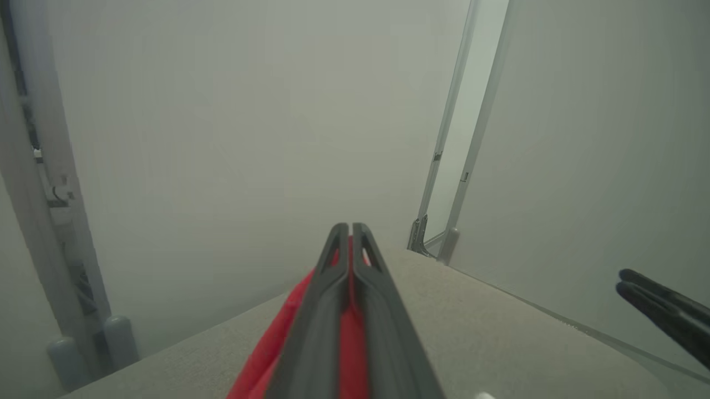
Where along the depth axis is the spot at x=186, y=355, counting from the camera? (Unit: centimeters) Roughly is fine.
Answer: Roughly 29 cm from the viewpoint.
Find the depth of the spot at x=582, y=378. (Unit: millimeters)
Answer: Depth: 349 mm.
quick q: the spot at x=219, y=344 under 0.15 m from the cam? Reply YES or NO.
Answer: NO
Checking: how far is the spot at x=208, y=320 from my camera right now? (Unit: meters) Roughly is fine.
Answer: I'd say 0.59 m.
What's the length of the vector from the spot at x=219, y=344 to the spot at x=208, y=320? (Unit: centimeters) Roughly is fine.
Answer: They're about 33 cm apart.
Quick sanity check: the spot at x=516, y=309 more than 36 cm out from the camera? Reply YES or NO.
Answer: YES
